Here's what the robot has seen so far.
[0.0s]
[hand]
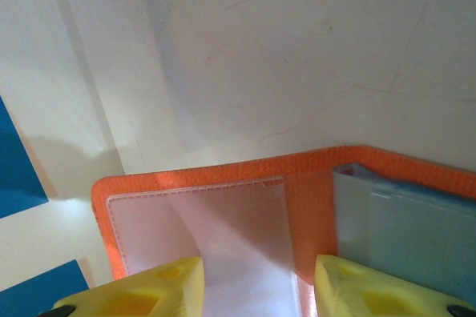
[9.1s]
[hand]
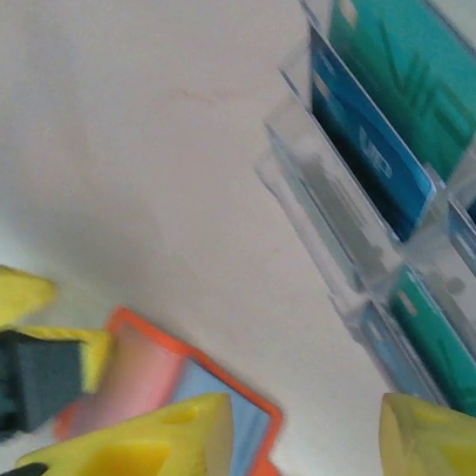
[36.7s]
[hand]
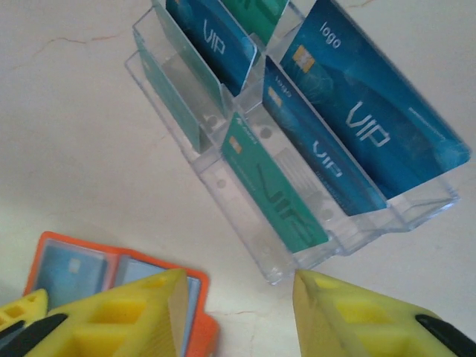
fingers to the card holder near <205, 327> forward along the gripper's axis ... 7.9 cm
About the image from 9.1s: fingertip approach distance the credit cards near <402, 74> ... 10.3 cm
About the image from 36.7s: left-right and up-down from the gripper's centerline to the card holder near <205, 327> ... left by 2.6 cm, down by 13.0 cm
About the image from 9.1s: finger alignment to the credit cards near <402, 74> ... right by 3.4 cm, up by 5.5 cm
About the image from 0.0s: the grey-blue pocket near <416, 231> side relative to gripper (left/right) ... right
